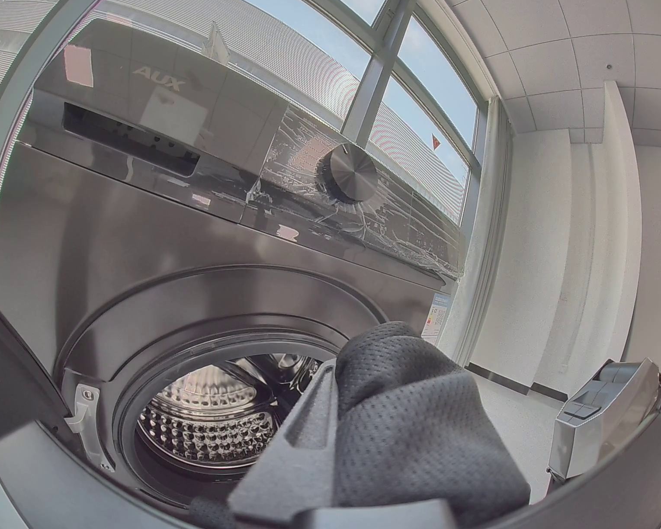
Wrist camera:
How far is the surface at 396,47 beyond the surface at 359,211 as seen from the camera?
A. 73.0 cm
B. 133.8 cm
A
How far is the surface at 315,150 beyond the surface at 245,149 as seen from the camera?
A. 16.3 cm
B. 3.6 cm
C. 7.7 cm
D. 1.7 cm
B
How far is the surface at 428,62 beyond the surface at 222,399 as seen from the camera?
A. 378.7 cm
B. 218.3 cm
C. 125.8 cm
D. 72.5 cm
D
